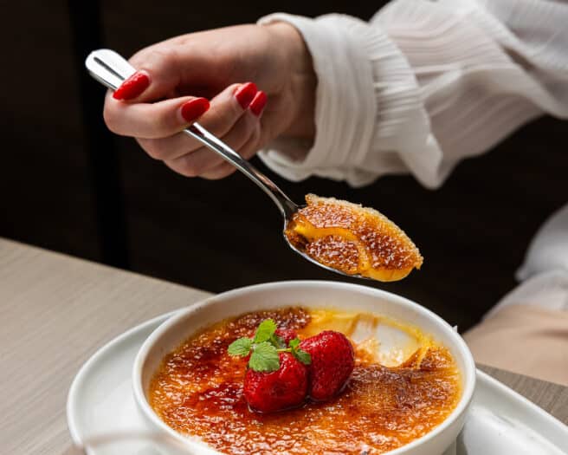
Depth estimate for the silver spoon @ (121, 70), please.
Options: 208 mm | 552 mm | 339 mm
552 mm
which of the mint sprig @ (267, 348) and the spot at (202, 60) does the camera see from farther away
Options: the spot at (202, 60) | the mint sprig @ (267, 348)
the spot at (202, 60)
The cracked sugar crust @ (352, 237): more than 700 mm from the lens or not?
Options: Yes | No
No
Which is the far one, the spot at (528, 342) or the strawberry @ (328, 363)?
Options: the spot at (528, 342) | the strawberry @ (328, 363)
the spot at (528, 342)
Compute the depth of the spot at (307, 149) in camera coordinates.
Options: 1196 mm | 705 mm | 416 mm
705 mm
